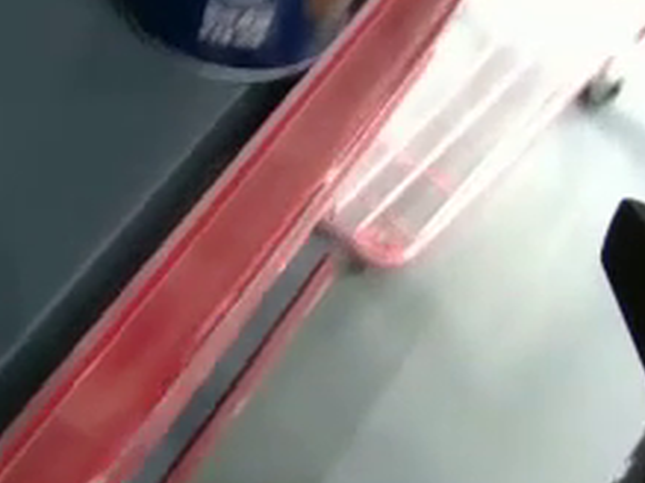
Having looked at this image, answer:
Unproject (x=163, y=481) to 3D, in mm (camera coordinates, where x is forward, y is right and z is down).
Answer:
(1074, -180, 273)

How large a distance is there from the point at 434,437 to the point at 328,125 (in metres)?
1.121

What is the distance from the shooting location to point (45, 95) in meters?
0.233

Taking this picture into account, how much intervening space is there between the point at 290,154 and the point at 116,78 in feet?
0.163

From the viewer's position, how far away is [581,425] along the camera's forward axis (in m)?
1.432

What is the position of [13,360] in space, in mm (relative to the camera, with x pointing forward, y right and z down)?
(197, -66, 25)

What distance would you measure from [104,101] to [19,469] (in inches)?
3.71

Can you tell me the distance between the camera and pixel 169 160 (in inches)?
9.16

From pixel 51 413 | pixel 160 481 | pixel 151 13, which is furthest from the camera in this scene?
pixel 160 481

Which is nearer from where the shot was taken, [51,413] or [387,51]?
[51,413]

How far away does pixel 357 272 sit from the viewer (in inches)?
54.63

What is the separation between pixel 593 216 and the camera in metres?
1.582

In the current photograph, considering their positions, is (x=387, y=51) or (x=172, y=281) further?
(x=387, y=51)

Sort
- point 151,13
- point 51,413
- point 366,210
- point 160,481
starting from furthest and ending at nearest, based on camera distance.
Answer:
point 366,210 > point 160,481 > point 151,13 > point 51,413

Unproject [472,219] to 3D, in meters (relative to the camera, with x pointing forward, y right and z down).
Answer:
(1.506, 0.220, -0.032)

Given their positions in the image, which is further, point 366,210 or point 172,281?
point 366,210

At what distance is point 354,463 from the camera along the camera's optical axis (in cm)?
127.6

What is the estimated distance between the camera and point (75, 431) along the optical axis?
0.667 feet

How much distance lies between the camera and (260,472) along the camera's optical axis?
1.212 m

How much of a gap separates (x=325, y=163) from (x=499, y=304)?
48.14 inches

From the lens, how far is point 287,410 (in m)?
1.266

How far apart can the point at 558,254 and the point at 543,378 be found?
0.204 m

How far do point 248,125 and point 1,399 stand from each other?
9.7 centimetres
